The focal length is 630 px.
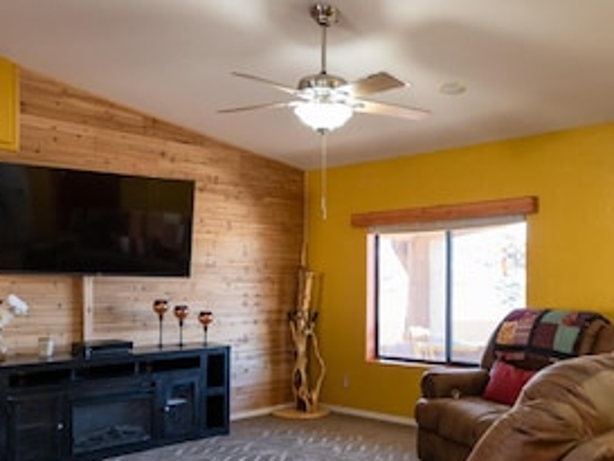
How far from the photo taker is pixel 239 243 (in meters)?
6.30

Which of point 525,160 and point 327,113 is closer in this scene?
point 327,113

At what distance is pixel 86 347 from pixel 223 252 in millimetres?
1655

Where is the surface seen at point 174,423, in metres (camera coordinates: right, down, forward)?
(-1.05, 1.59, 5.17)

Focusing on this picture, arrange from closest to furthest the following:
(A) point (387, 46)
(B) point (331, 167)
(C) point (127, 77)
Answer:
(A) point (387, 46) → (C) point (127, 77) → (B) point (331, 167)

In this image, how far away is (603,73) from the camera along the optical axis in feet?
12.5

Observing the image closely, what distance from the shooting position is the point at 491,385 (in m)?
4.20

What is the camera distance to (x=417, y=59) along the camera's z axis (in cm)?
401

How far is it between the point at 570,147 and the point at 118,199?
3.58m

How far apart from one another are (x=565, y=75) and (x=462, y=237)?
2009mm

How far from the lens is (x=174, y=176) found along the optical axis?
5.89m

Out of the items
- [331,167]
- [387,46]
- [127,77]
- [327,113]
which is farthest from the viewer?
[331,167]

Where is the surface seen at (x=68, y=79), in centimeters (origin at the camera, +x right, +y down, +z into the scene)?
(-177, -111, 533)

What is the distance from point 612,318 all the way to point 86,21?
405cm

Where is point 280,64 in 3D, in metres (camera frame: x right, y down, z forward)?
(-0.14, -1.07, 4.39)

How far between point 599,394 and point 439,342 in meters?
4.40

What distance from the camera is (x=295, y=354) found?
6.58 metres

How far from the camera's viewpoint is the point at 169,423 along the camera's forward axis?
5.14 m

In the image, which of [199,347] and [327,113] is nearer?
[327,113]

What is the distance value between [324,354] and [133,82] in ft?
10.2

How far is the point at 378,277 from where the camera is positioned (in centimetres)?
621

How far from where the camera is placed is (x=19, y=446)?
175 inches

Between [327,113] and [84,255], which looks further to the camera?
[84,255]
